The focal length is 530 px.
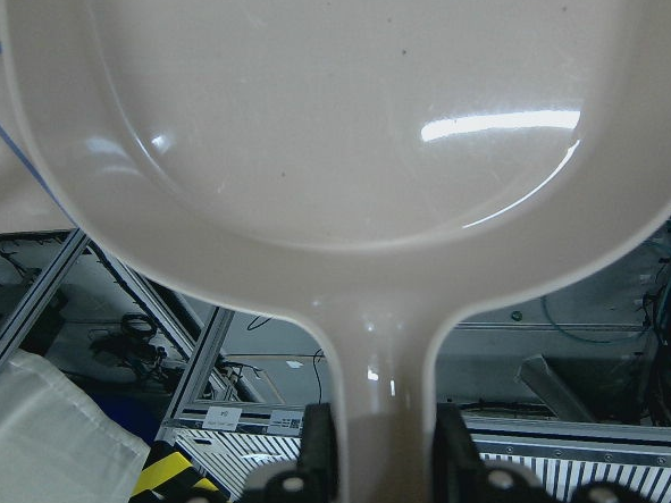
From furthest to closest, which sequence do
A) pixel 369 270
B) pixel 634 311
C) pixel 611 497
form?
pixel 634 311 > pixel 369 270 > pixel 611 497

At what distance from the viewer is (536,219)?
0.200m

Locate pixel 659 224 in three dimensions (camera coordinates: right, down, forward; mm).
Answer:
(98, -8, 158)

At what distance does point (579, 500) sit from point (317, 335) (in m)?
0.081

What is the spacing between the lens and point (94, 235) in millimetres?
161

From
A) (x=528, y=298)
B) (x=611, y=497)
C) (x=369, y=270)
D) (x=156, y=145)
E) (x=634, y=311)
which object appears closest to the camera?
(x=611, y=497)

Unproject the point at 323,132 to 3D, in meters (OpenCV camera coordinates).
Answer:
(-0.005, -0.049, 0.218)

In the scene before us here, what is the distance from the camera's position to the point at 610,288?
5.096 ft

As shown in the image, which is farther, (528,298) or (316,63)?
(316,63)

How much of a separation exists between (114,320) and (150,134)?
2.260 metres

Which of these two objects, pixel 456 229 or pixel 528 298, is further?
pixel 456 229

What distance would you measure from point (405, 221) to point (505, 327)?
1692 mm

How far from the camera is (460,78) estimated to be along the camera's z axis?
213 mm

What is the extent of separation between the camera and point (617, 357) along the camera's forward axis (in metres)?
1.785

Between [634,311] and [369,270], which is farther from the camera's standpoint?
[634,311]

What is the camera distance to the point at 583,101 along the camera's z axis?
0.692 ft

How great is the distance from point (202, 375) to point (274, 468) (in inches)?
46.63

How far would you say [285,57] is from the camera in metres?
0.214

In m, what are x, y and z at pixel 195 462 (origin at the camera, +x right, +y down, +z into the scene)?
(-0.330, 0.499, 1.256)

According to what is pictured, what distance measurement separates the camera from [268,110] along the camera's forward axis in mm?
217

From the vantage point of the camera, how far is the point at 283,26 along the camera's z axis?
211 millimetres

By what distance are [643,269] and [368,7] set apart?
1.529 metres

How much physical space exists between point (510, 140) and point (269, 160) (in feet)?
0.324
